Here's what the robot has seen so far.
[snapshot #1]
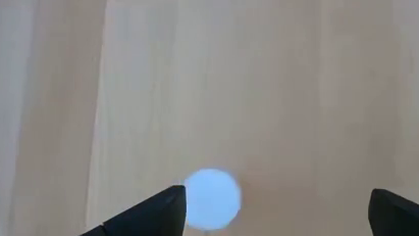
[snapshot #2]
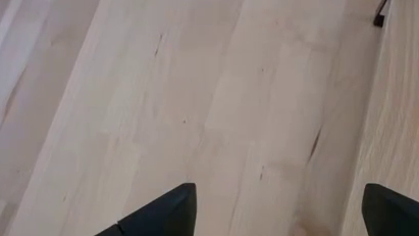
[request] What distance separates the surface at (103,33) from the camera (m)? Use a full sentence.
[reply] The distance between the lens and the surface at (103,33) is 0.345 meters.
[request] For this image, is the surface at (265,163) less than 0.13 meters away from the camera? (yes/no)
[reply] no
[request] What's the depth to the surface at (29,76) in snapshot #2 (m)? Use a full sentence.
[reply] By my estimate, the surface at (29,76) in snapshot #2 is 0.348 meters from the camera.
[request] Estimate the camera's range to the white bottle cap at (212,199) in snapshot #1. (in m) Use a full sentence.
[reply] The white bottle cap at (212,199) in snapshot #1 is at a depth of 0.137 meters.
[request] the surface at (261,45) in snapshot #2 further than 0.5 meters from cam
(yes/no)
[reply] no
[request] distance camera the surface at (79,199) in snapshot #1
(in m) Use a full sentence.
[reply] Measured from the camera, the surface at (79,199) in snapshot #1 is 0.211 meters away.
